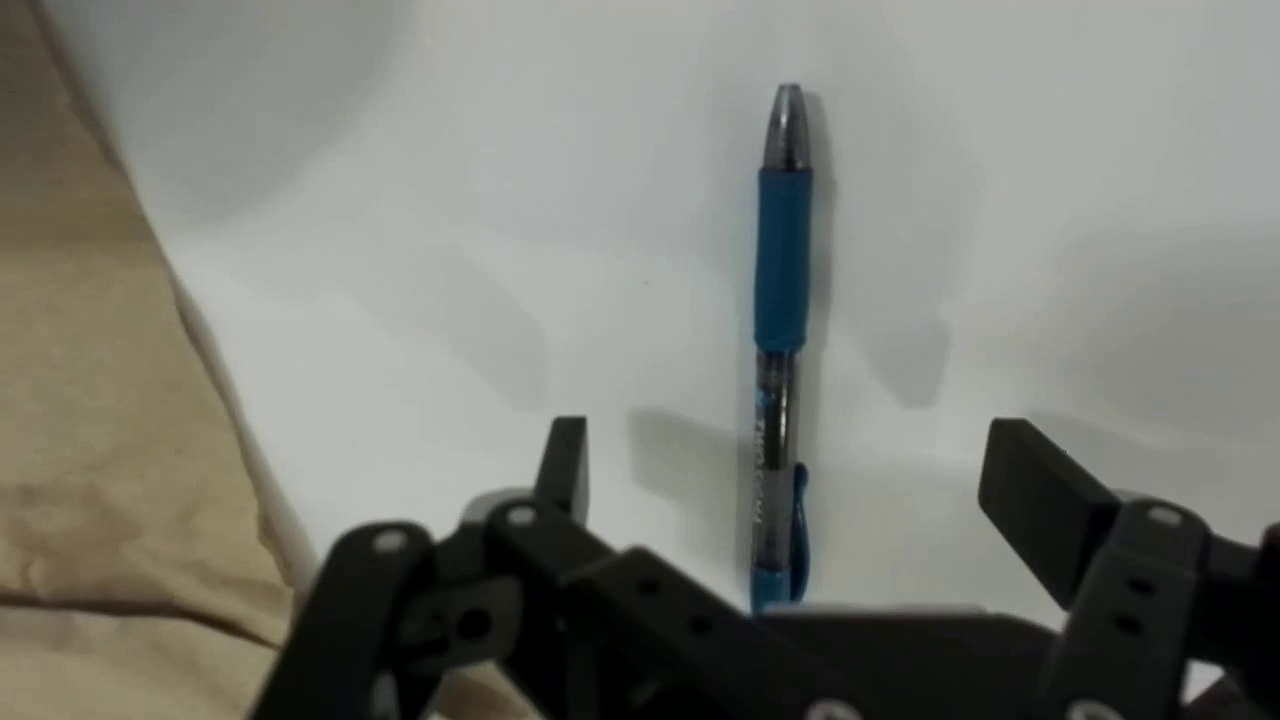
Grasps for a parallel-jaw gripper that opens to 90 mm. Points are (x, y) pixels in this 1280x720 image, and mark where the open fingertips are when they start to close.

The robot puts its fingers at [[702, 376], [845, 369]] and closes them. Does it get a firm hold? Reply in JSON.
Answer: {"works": true}

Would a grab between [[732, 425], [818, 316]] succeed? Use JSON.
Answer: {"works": false, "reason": "too_narrow"}

